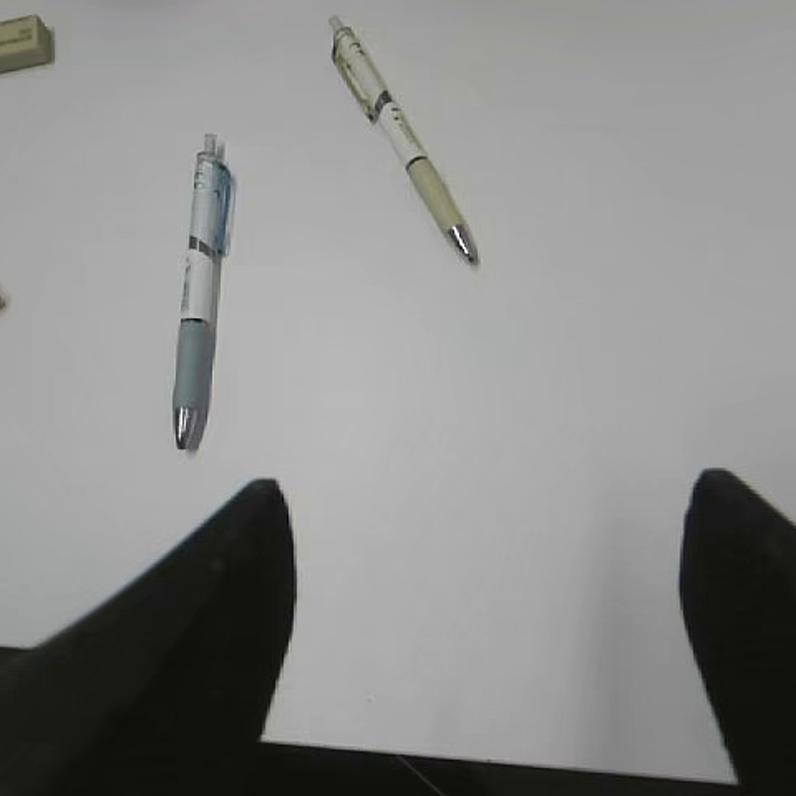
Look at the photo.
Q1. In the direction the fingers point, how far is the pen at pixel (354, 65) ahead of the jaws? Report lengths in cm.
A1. 30.9 cm.

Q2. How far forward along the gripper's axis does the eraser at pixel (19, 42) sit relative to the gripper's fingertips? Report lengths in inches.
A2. 12.7 in.

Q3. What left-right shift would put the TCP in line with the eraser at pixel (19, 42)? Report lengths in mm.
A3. Left 217 mm.

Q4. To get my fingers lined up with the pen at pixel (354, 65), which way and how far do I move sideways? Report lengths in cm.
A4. Left 5.8 cm.

